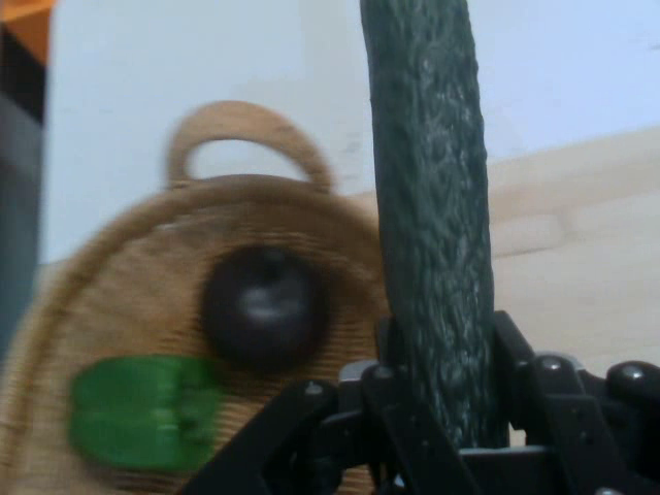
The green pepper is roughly 3.3 in across.
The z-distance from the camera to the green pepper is 13.5 in.
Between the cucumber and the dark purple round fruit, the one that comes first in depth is the cucumber.
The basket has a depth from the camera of 15.1 in.
